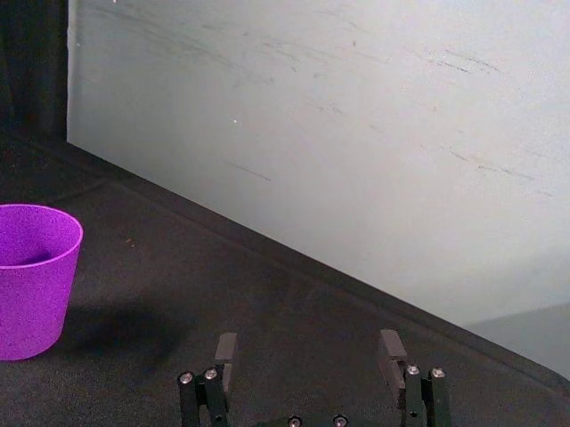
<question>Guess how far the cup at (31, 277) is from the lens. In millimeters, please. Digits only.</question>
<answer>178</answer>
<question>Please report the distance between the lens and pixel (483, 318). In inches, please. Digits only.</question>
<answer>27.9</answer>
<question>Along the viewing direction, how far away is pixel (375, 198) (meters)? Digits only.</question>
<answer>0.687</answer>
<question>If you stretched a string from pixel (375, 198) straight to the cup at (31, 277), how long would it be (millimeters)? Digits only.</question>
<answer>598</answer>
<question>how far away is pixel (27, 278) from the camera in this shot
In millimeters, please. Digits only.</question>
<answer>178</answer>
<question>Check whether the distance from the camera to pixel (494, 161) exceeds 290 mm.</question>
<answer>Yep.</answer>
